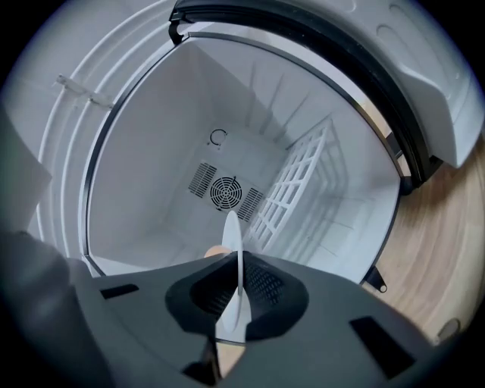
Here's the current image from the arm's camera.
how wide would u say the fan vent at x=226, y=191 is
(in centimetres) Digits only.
8.3
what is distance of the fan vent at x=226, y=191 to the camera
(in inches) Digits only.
11.4
